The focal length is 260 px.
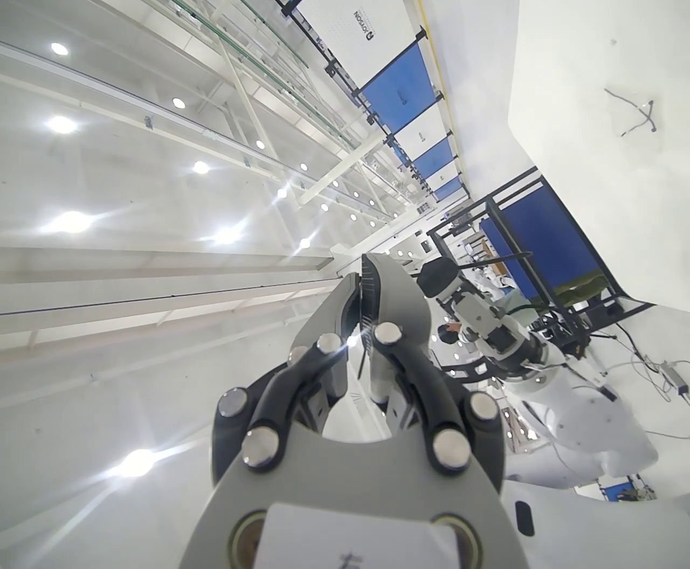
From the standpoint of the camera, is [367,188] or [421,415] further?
[367,188]

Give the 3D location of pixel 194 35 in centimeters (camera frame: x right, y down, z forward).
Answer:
(-243.1, -369.2, 365.8)

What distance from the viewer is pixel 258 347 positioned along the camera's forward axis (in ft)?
13.12

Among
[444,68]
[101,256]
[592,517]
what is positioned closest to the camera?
[592,517]

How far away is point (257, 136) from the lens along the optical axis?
4940mm

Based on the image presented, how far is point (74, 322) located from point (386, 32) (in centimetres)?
459.6

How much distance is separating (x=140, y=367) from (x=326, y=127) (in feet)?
18.17

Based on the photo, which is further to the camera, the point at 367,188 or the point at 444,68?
the point at 367,188

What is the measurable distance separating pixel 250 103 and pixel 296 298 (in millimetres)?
3637

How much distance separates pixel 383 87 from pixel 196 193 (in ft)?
10.45

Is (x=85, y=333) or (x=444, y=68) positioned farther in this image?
(x=444, y=68)

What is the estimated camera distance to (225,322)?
3.82 metres

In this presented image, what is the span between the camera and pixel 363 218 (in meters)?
7.12

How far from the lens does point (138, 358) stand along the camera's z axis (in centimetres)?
284.2

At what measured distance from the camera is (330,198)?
608.8 cm

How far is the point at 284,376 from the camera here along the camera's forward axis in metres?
0.08

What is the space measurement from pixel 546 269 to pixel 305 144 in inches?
225.36

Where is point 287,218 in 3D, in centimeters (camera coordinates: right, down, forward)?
(-127.0, -111.0, 518.5)

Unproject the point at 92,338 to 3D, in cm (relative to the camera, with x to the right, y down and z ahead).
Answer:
(-281.8, 70.3, 258.8)

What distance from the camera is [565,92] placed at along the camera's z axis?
42.8cm

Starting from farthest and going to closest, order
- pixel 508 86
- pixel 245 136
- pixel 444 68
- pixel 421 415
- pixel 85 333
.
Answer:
pixel 245 136, pixel 444 68, pixel 85 333, pixel 508 86, pixel 421 415

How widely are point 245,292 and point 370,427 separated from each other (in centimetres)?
316.2

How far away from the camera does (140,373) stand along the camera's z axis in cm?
278.8
